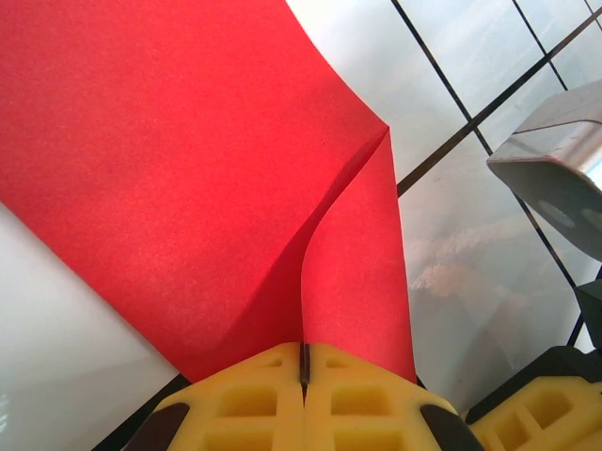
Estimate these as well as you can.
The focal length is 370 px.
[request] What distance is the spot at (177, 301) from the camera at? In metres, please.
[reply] 0.09 m.
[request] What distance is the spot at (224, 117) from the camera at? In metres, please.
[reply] 0.10 m.
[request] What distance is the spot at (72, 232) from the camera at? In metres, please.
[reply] 0.08 m.
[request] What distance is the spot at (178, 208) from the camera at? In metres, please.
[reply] 0.09 m.
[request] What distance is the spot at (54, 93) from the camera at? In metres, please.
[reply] 0.08 m.
